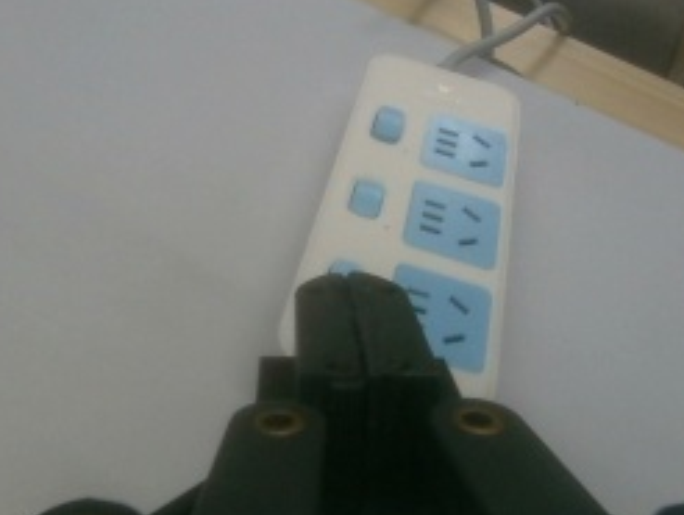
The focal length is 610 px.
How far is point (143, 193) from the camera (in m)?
0.250
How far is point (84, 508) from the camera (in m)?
0.060
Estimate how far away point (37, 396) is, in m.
0.197
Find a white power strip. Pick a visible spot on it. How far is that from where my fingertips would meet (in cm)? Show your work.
Where the fingertips would meet: at (338, 318), depth ≈ 11.2 cm
White power strip: at (415, 207), depth ≈ 22.6 cm
Forward = object depth - fingertip depth = 22.6 - 11.2 = 11.4 cm
Right of the fingertips ≈ 3.8 cm
Down from the fingertips ≈ -3.5 cm
Straight-line distance = sqrt(forward^2 + right^2 + down^2) = sqrt(11.4^2 + 3.8^2 + (-3.5)^2) = 12.5 cm
